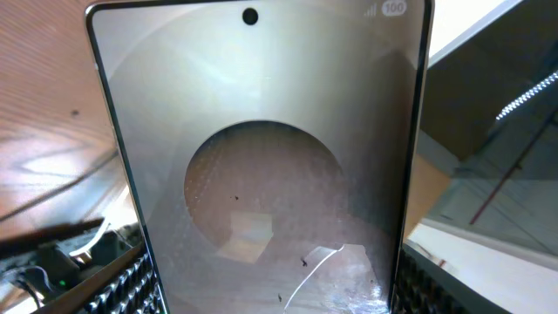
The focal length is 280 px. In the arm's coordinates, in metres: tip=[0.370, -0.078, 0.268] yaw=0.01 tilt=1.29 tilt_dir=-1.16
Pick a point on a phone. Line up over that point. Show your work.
Phone: at (262, 88)
Where the gripper would land: (278, 257)
Offset right in the image ≈ 0.038 m (measured parallel to the ground, though from here the point appears left of the landing spot)
Offset up in the image ≈ 0.020 m
Image right, in the arm's axes = (cos(yaw), sin(yaw)) = (cos(0.01), sin(0.01)) = (1.000, 0.010)
Image up, in the arm's axes = (-sin(yaw), cos(yaw)) = (-0.010, 1.000)
Move = offset right × image right + offset up × image up = 0.038 × (1.000, 0.010) + 0.020 × (-0.010, 1.000) = (0.038, 0.020) m
New position = tip + move = (0.370, -0.078) + (0.038, 0.020) = (0.408, -0.058) m
Length of the move = √(0.038² + 0.020²) = 0.043 m
Lined up already (within 0.02 m)? 0.043 ≥ 0.02, so no
